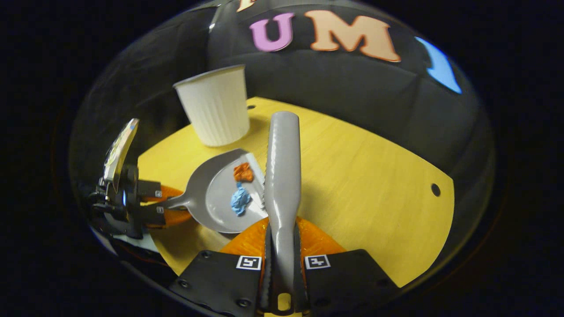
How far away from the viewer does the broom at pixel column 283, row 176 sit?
12.2 centimeters
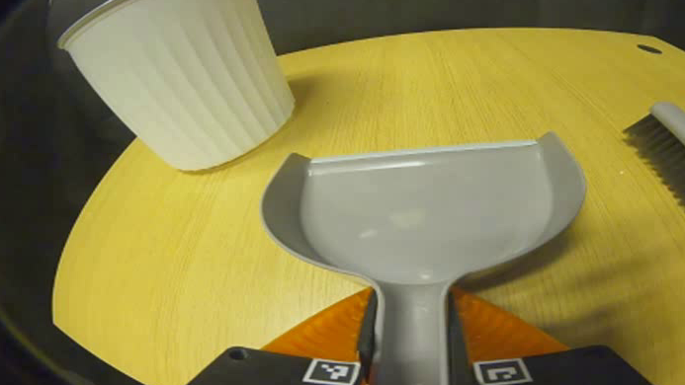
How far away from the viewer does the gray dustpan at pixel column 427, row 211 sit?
18.0 centimeters
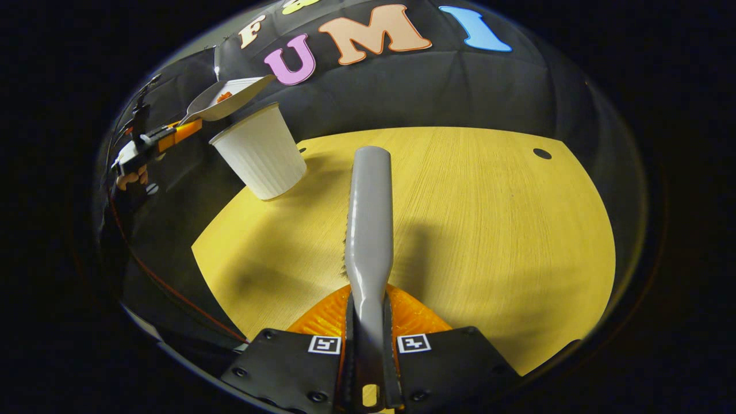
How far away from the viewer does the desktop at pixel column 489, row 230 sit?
18.9 centimeters
